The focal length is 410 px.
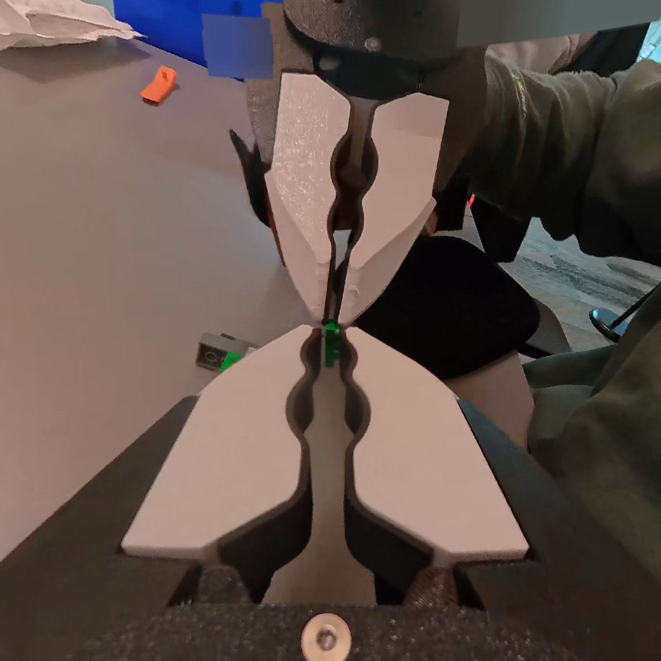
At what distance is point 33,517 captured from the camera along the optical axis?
0.15 meters

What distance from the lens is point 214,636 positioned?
4.6 centimetres

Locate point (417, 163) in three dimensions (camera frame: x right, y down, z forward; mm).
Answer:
(31, -59, 150)

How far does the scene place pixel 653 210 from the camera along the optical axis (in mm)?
311

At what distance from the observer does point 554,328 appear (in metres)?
0.47

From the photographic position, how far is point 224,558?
0.06 metres

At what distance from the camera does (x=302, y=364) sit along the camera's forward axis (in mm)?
106

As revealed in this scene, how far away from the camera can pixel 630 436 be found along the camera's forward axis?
21.5 cm

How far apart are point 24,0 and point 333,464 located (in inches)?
18.79

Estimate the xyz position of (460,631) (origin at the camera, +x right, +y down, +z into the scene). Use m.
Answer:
(0.016, 0.037, 0.047)

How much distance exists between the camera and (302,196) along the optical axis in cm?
14.5

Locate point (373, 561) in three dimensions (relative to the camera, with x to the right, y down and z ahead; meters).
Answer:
(0.008, 0.042, 0.070)

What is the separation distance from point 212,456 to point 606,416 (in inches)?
9.38

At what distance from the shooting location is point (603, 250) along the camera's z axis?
0.37 m

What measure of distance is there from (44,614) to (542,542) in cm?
7.3

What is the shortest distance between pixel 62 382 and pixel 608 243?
16.36 inches
